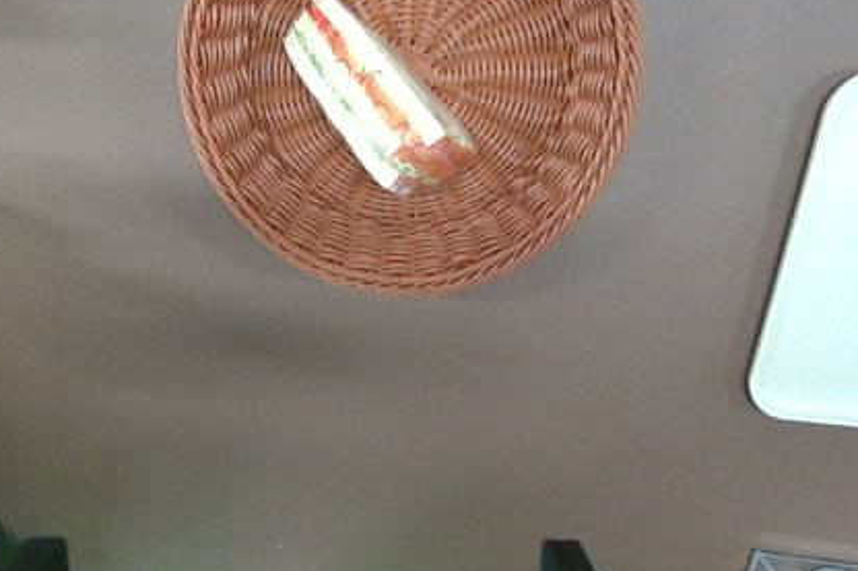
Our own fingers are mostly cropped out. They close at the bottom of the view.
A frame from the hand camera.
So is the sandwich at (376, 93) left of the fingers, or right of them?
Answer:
right
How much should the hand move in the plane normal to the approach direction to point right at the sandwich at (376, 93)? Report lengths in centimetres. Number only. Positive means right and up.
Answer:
(1.7, 11.8)
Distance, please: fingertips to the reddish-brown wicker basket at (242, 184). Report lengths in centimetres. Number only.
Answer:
41.0
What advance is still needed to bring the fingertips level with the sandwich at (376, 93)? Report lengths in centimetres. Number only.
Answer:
33.0
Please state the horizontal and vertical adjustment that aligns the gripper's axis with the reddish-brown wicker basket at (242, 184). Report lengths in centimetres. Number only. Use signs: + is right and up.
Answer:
(-7.3, 6.3)
